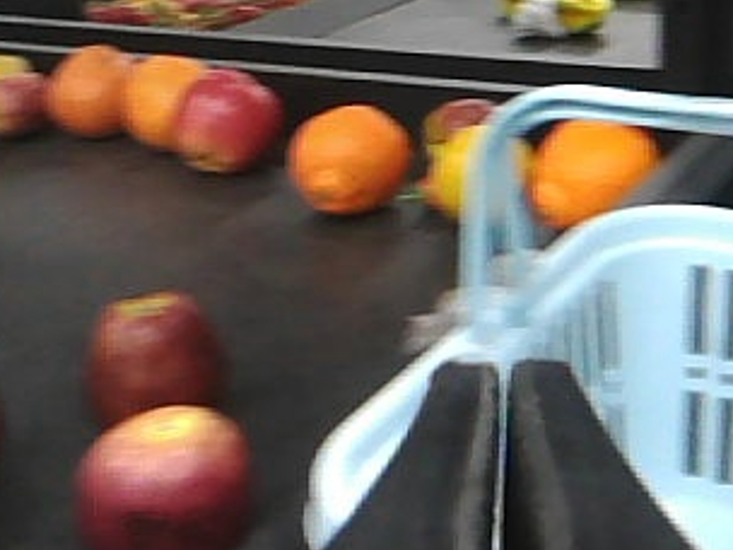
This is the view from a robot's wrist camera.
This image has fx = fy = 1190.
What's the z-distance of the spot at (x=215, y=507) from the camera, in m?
Close to 0.560 m.
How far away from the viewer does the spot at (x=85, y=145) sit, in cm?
That's 125.3 cm.
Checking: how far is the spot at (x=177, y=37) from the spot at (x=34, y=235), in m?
Around 0.446 m.
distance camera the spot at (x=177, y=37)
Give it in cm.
The depth is 139.6 cm.
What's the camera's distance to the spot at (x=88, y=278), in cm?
About 92.8 cm.
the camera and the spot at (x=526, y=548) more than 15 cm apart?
No
